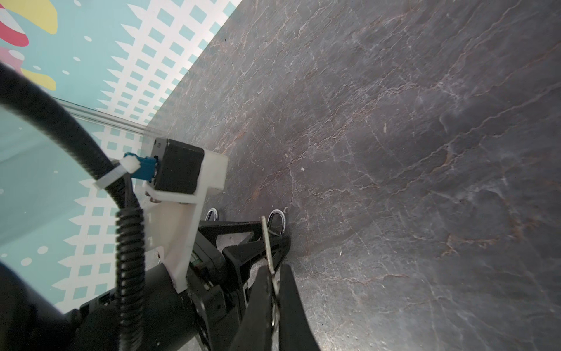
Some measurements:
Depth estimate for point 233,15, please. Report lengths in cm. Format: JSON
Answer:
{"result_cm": 41.0}
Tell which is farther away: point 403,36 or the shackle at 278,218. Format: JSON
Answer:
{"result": "shackle at 278,218"}
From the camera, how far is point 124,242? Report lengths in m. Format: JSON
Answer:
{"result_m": 0.080}
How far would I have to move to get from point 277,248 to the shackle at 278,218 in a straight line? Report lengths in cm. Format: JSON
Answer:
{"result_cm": 4.2}
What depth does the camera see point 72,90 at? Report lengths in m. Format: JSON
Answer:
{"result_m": 0.658}
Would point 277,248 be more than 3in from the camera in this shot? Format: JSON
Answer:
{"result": true}
